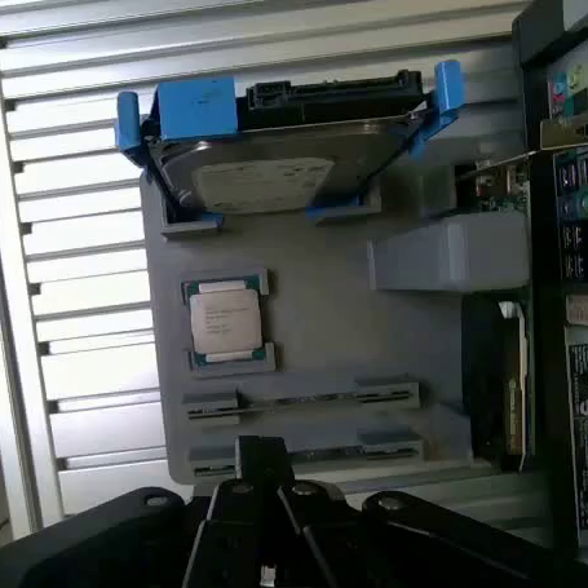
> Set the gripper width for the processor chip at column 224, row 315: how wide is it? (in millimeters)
43
